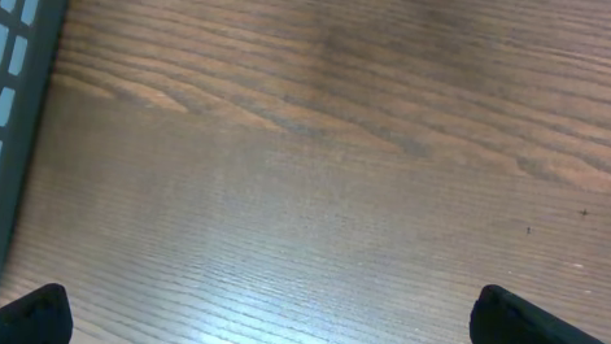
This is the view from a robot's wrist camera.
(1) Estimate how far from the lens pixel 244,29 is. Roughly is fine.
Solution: approx. 13 in
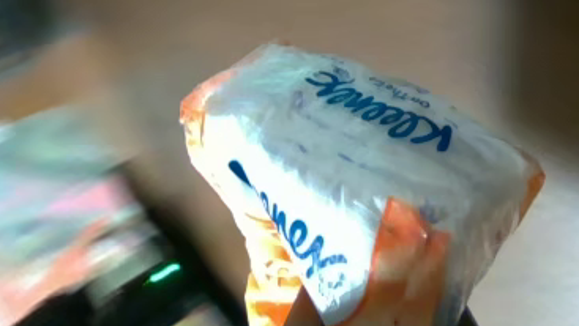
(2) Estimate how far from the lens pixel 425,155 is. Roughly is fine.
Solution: approx. 3 in
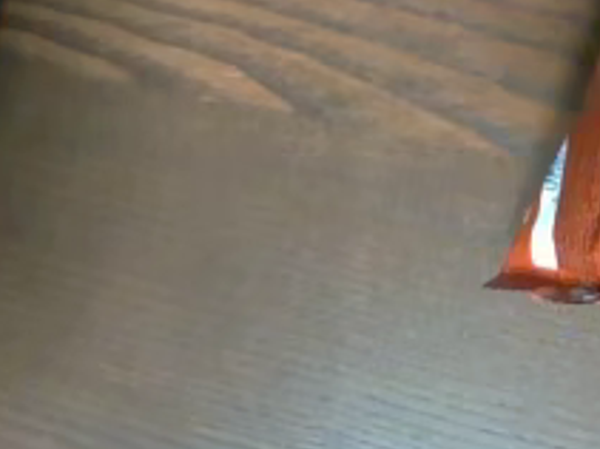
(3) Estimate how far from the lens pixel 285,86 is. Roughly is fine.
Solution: approx. 13 in
